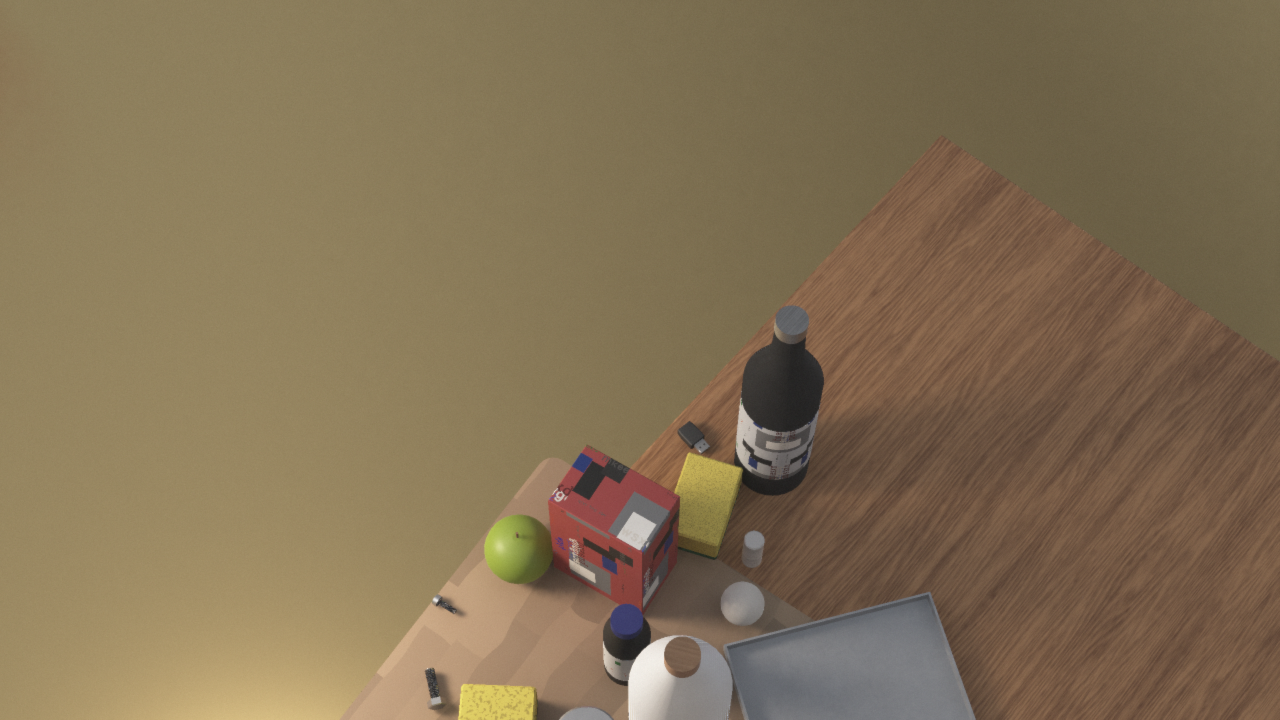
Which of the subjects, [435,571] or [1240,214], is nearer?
[435,571]

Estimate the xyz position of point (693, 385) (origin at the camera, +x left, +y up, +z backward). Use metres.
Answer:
(-0.075, -0.036, -2.759)

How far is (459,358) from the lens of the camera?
2778mm

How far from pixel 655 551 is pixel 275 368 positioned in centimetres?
107.8

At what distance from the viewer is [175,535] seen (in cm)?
265.2

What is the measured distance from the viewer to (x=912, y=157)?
9.631 feet

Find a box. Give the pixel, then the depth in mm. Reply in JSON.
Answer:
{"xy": [614, 529], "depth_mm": 1805}

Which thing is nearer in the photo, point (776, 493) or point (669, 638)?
point (669, 638)

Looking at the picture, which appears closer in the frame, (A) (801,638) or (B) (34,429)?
(A) (801,638)

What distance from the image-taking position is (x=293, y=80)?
2.997m

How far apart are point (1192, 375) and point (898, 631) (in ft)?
1.414

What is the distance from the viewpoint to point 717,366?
277.3cm

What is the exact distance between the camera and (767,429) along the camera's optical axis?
1.870 m

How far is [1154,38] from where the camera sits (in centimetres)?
303.7

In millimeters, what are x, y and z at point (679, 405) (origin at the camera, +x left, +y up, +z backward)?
(-55, -63, -2745)

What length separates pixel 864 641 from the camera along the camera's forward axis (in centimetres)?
192.7

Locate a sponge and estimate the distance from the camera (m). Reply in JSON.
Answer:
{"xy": [706, 503], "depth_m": 1.955}

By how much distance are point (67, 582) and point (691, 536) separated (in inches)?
41.95

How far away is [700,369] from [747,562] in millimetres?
837
